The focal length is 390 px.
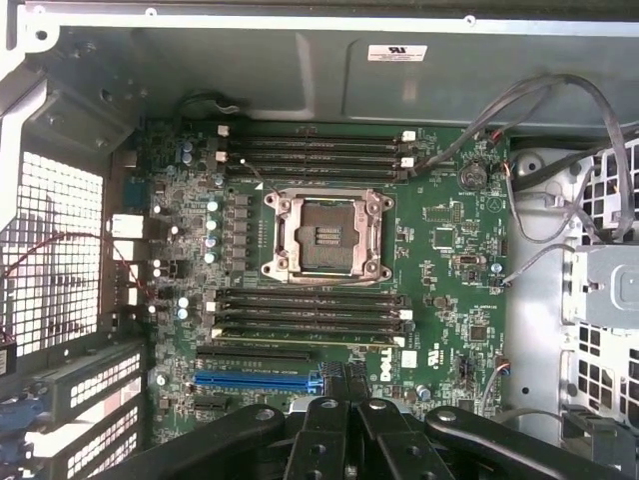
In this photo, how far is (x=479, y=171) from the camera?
12.05 inches

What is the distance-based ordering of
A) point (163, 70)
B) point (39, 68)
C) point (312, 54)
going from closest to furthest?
1. point (39, 68)
2. point (312, 54)
3. point (163, 70)

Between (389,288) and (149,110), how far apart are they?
0.23 metres

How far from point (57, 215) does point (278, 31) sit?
0.562 feet

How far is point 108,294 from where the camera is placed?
0.956ft

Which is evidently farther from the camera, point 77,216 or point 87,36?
point 77,216

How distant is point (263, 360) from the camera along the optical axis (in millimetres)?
311

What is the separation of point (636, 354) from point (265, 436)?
286mm

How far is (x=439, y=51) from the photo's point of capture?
8.01 inches

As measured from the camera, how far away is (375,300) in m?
0.31

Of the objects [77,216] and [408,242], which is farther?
[408,242]

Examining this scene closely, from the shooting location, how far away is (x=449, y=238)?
1.022ft

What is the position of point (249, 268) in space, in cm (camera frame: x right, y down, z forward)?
(-5.5, 1.9, 31.5)

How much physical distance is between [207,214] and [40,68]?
0.501 feet

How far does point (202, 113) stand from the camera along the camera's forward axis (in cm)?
30.9

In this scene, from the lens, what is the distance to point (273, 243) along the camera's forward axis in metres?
0.32

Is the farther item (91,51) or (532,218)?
(532,218)

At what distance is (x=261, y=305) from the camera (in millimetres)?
310

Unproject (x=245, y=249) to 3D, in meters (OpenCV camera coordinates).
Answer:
(-0.057, 0.004, 0.309)

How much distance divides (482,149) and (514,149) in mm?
34

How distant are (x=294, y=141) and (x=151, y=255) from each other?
147 millimetres

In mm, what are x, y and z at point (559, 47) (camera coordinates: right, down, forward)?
(121, -99, 195)

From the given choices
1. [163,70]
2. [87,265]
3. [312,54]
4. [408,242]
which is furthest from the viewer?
[408,242]
